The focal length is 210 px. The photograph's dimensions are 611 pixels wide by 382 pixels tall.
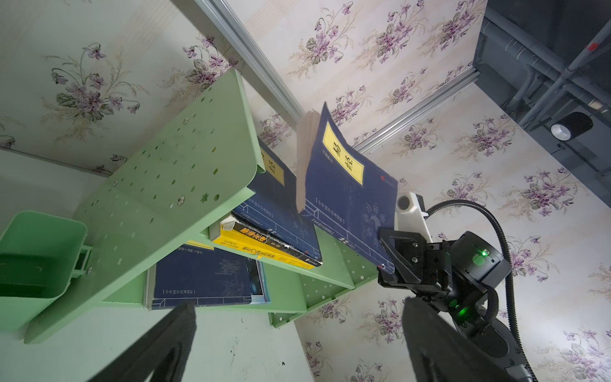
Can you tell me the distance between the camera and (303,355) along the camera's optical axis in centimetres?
68.9

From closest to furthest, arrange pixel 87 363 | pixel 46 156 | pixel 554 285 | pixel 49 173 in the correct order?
1. pixel 87 363
2. pixel 49 173
3. pixel 46 156
4. pixel 554 285

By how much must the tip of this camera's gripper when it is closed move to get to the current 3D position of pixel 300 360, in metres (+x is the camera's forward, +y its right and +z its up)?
(0.568, -0.002, -0.446)

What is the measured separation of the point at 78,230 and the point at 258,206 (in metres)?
0.242

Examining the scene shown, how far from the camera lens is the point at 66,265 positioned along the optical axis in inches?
10.34

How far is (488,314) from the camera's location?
305 mm

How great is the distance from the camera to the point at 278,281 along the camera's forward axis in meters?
0.549

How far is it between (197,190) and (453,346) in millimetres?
206

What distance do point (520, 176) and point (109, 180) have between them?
1.022 meters

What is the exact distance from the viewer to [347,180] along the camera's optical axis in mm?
268

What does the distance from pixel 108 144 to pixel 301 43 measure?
44.3 cm

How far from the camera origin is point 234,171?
0.619 ft

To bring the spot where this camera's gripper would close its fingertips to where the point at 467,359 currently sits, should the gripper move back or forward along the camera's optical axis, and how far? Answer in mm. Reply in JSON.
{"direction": "back", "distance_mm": 32}

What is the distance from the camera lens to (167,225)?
0.207 metres

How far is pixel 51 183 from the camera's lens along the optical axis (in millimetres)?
357

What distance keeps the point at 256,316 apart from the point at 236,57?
1.984 ft

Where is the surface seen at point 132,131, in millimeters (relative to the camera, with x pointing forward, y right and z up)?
(443, -348, 109)

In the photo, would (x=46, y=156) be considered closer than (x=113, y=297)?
No

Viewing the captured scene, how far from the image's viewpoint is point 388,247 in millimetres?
281

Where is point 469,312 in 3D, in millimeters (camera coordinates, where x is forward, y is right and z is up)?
(321, 252, -174)

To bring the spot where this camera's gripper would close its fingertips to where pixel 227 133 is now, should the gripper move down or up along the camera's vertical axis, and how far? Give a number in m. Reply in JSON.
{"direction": "up", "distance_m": 0.104}

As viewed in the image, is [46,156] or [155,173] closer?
[155,173]

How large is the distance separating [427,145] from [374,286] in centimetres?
51.2

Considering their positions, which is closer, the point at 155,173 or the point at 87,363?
the point at 155,173

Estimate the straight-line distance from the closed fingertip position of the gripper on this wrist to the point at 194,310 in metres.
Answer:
0.047

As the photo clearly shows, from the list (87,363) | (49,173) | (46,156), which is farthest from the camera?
(46,156)

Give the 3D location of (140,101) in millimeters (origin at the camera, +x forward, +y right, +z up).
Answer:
(411, -307, 157)
